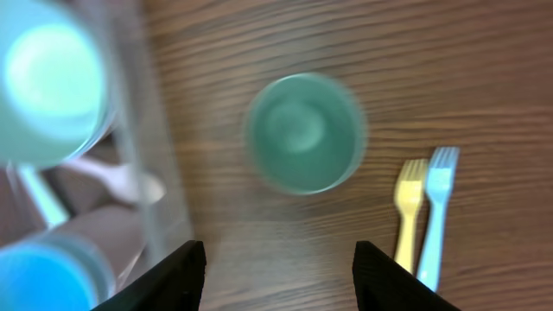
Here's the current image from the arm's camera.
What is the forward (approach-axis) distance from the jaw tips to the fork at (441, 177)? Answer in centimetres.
Around 16.3 centimetres to go.

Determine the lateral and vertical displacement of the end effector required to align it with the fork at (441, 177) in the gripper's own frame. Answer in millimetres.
Move 159 millimetres right and 60 millimetres down.

